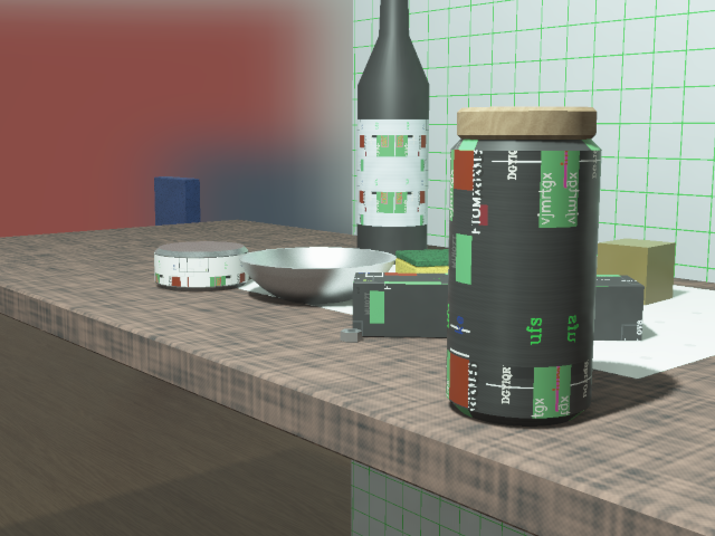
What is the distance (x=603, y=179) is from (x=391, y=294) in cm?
69.2

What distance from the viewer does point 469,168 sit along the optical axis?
1.449 feet

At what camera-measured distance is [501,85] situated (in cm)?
135.4

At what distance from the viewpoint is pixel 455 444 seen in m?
0.428

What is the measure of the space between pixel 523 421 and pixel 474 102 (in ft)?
3.296

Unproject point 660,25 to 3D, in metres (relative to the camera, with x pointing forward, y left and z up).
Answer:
(1.159, -0.372, 0.298)

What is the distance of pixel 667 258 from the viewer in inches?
30.58

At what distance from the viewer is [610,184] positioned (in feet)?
4.048

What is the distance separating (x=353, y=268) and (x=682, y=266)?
1.967ft

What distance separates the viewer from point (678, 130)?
1.155 meters

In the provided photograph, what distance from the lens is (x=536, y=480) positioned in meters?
0.393

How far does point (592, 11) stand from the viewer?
1.229m

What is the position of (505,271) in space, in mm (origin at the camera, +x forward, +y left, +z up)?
(436, -69, -2)

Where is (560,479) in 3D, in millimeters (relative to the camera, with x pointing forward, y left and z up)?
(385, -83, -87)

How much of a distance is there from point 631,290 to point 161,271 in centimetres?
40.3

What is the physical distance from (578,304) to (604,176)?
0.837 m

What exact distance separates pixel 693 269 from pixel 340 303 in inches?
22.91

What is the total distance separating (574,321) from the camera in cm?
44.4
